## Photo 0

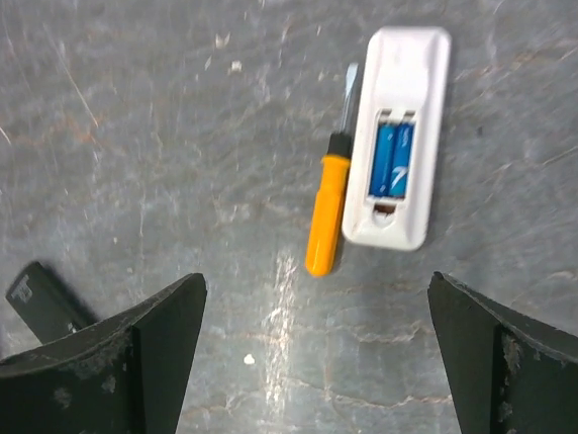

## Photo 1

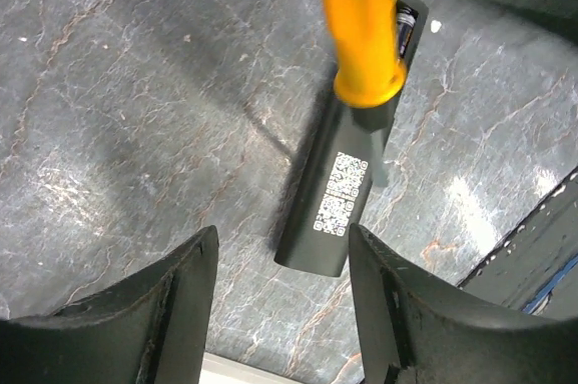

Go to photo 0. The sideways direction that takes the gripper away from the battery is left.
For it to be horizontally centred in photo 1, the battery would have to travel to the left.
